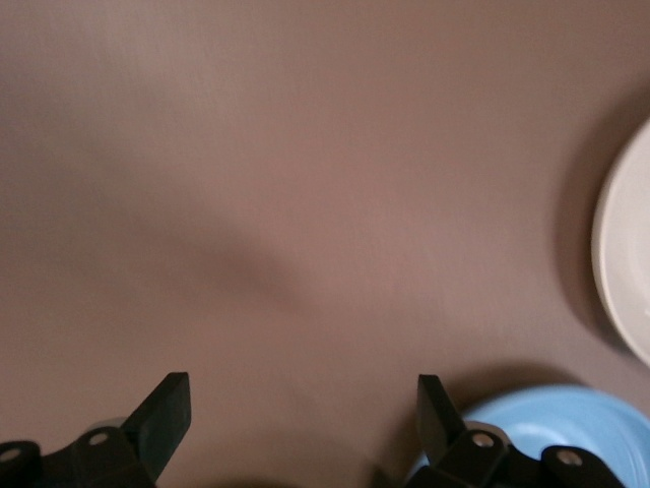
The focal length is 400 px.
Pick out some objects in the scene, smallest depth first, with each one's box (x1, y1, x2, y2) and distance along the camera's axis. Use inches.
white plate: [592, 121, 650, 366], 9.9 in
blue bowl: [464, 385, 650, 488], 10.2 in

